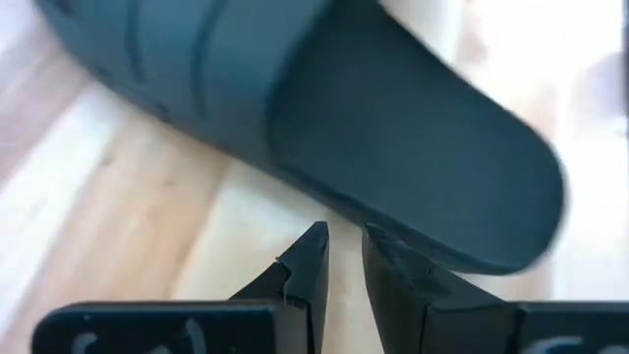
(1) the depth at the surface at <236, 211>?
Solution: 4.9 in.
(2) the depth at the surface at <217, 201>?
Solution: 4.8 in.
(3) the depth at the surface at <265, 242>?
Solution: 4.9 in.
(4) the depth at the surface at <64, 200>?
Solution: 4.2 in.
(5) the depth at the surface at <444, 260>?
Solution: 4.9 in.
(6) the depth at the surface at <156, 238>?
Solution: 4.5 in.
